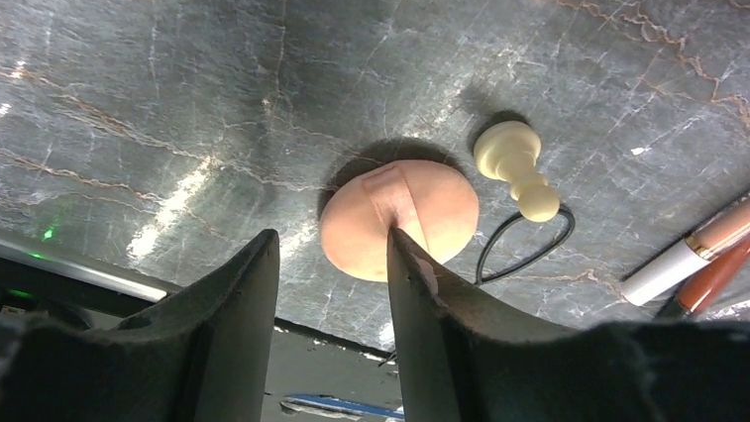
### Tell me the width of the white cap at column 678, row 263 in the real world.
15mm

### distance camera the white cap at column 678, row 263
195mm

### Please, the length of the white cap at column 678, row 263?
37mm

